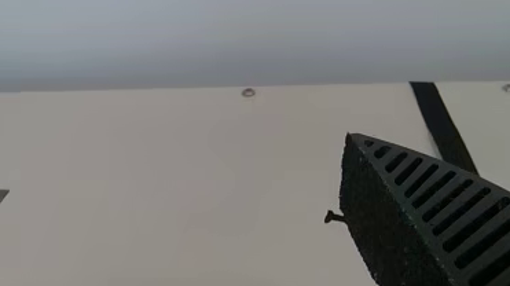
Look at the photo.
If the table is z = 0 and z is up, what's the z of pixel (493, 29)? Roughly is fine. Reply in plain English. It's 4 cm up.
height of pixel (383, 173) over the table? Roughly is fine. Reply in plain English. It's 19 cm up.
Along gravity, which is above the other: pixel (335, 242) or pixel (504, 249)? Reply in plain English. It's pixel (504, 249).
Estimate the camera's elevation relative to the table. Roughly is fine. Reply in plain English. The camera is at 25 cm.
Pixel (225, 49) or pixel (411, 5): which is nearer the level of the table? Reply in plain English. It's pixel (225, 49).
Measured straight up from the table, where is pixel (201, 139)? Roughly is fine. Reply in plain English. It's 0 cm up.
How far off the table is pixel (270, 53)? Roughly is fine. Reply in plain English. It's 2 cm up.
